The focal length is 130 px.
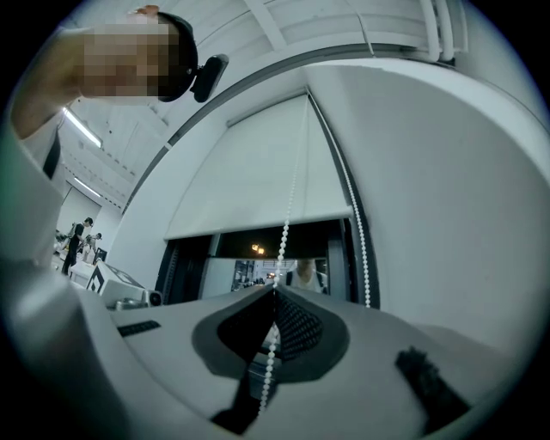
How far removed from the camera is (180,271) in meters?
0.517

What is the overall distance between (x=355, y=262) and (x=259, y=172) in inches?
14.33

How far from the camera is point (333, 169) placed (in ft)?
0.961

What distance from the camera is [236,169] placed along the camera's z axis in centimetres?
47.9

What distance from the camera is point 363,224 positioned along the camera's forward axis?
0.734ft

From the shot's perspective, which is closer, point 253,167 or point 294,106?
point 253,167

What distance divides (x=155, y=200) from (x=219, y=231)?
446mm

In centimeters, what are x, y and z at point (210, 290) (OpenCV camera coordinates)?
(-35.3, 37.3, 60.8)

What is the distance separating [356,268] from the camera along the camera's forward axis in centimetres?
20.0

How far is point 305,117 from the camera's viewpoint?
503mm

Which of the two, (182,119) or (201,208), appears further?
(182,119)

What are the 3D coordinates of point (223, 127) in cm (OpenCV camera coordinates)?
(-47.1, -82.7, 94.7)

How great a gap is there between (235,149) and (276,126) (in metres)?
0.233

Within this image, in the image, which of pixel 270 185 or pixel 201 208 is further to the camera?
pixel 201 208

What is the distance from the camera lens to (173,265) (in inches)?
19.49

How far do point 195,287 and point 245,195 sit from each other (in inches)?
22.44

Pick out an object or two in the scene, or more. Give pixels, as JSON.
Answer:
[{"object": "light bead chain", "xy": [284, 233]}]

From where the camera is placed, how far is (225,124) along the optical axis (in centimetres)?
97.4
